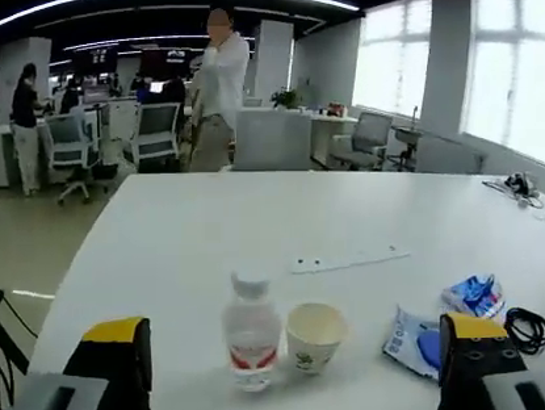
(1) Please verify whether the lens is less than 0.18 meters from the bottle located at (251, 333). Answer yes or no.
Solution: No
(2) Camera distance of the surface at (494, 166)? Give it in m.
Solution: Roughly 2.02 meters
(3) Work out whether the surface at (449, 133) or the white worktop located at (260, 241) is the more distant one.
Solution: The surface at (449, 133)
